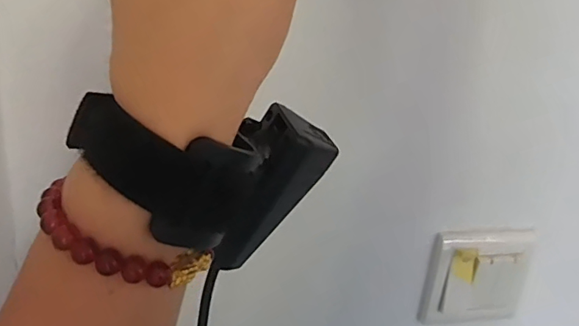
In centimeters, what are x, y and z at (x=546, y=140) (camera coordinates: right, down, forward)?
(18.7, -1.6, 35.1)

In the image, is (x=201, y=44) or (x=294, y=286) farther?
(x=294, y=286)

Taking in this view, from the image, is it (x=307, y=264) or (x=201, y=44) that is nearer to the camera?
(x=201, y=44)

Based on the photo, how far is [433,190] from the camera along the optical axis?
0.39 meters

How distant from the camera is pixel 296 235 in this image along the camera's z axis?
398 millimetres

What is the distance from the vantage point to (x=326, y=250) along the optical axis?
40.3 centimetres

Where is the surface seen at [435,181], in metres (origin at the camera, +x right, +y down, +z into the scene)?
(0.116, 0.014, 0.387)

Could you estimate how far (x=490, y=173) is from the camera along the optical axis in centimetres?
37.5

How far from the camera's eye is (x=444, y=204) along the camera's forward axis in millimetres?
394

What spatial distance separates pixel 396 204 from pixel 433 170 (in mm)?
40

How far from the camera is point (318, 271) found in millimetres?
403

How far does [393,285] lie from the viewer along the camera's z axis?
16.06 inches

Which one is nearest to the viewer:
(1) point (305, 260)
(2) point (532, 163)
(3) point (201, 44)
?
(3) point (201, 44)

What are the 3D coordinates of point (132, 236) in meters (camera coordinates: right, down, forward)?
(-0.047, 0.022, 0.150)

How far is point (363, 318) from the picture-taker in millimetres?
412

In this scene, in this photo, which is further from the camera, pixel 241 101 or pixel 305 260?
pixel 305 260

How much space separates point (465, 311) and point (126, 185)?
0.34 meters

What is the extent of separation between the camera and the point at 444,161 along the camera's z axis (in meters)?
0.38

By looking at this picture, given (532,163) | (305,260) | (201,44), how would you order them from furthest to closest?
(305,260) > (532,163) > (201,44)

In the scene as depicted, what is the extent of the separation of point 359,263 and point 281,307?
71 mm

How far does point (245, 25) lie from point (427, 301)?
1.030ft

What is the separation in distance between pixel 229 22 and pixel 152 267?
7.8 centimetres

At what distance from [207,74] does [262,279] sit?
28.5cm
